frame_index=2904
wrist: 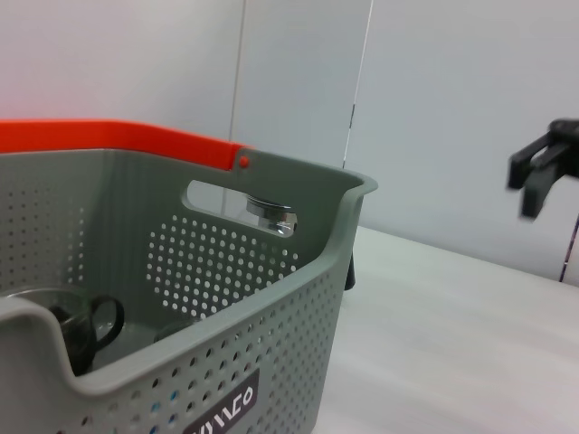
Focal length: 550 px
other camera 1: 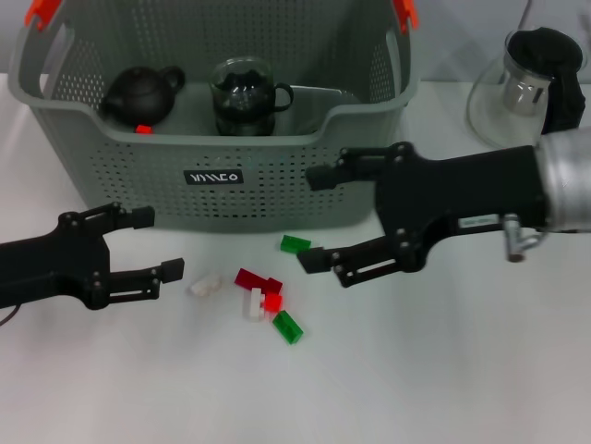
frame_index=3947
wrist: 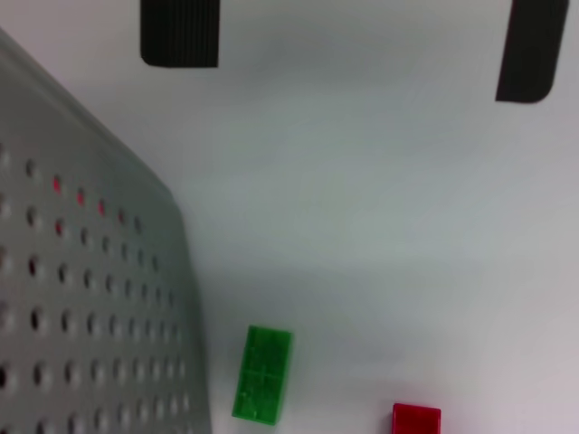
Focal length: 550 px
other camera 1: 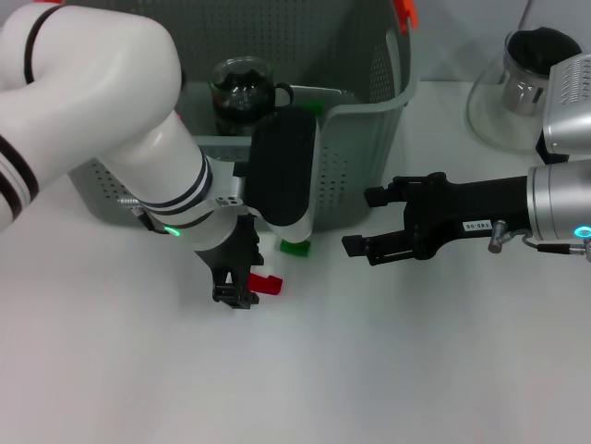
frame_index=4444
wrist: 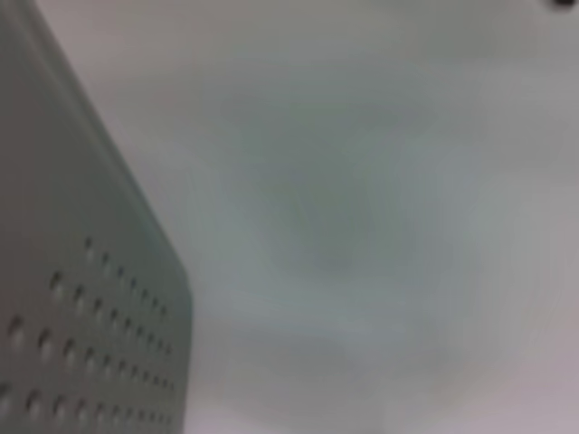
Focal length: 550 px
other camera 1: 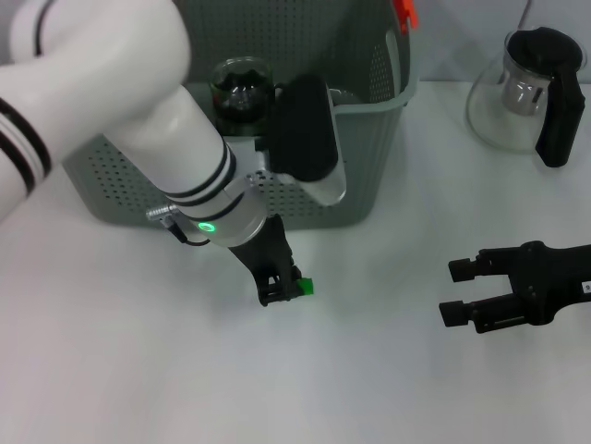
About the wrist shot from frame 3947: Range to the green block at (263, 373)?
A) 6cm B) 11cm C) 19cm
C
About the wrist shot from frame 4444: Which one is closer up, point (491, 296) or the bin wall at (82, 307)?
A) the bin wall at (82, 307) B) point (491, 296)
A
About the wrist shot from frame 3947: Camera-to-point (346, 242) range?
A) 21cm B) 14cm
A
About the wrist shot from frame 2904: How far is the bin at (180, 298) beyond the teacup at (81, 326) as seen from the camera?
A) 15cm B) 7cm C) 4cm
A
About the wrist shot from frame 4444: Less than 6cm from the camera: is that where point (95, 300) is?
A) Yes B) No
B
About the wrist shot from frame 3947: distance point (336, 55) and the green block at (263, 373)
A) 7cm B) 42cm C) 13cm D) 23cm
C
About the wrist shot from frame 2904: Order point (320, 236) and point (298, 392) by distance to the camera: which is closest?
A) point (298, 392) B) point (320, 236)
A
